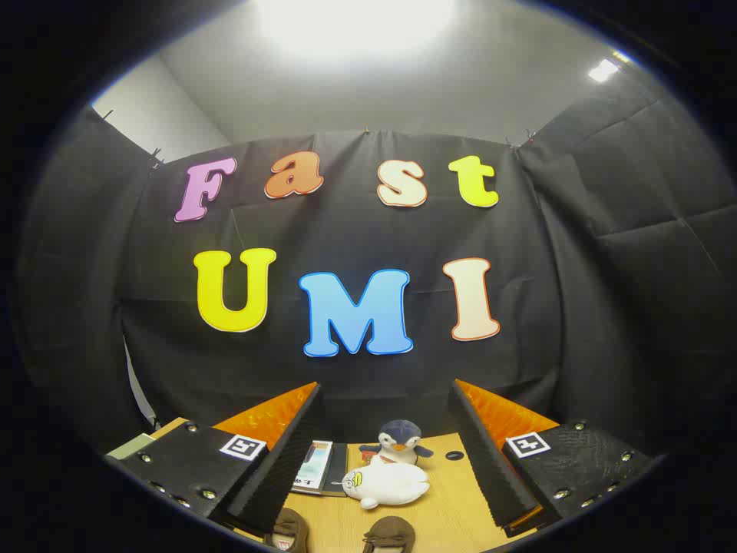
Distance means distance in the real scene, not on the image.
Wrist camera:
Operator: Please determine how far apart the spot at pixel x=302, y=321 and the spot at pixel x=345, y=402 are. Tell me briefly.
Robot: About 0.327 m, straight-line.
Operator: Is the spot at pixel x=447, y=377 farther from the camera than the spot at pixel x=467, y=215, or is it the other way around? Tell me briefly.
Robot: I think the spot at pixel x=467, y=215.
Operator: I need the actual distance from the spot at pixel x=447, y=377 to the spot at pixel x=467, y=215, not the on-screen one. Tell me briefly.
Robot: Roughly 0.664 m in a straight line.
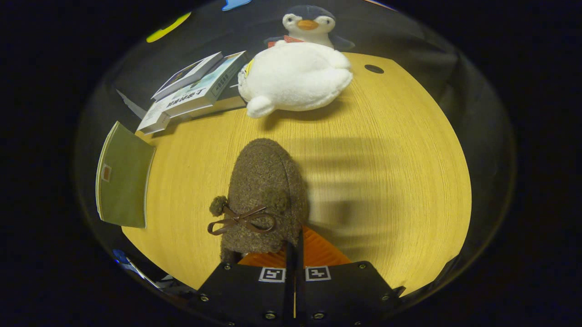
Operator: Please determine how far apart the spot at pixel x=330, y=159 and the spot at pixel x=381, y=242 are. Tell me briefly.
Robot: About 0.160 m, straight-line.
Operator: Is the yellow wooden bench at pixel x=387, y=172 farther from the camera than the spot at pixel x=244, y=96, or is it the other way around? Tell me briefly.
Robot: I think the spot at pixel x=244, y=96.
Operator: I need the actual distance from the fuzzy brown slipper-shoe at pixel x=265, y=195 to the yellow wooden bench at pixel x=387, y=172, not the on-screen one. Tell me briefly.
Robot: Roughly 0.177 m in a straight line.
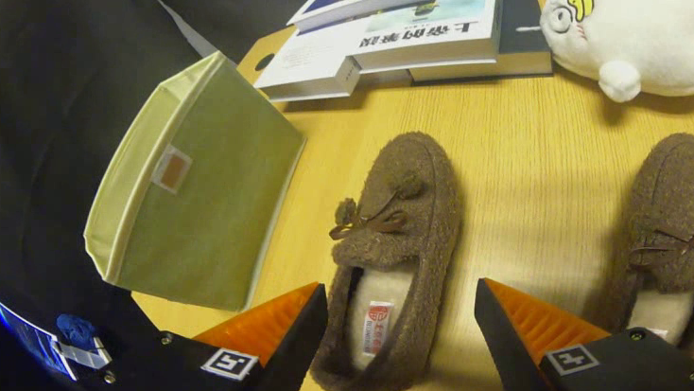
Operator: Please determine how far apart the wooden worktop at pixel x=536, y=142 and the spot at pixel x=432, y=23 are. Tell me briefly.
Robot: About 0.176 m, straight-line.
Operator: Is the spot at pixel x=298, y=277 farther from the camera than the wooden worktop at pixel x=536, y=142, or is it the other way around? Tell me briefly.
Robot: I think the spot at pixel x=298, y=277.
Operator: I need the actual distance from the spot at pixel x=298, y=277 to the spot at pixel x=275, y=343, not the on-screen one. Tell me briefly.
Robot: Roughly 0.229 m in a straight line.
